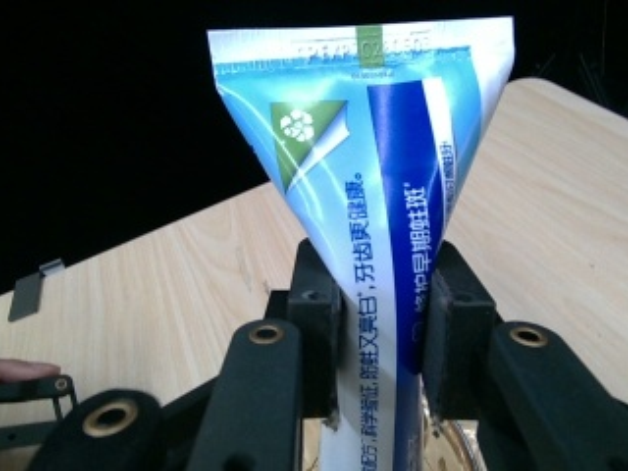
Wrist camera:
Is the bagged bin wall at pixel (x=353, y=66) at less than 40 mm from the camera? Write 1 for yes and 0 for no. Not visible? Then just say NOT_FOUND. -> NOT_FOUND
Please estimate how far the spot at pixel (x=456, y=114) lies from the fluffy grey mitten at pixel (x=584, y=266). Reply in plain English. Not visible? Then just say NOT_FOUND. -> NOT_FOUND
Locate the tube and estimate the distance from the camera (millimetres). Not visible? Then just say NOT_FOUND. -> (x=377, y=177), 79 mm
Could you estimate how far the spot at pixel (x=617, y=307) is from the camera? Reply in plain English. -> 242 mm from the camera.
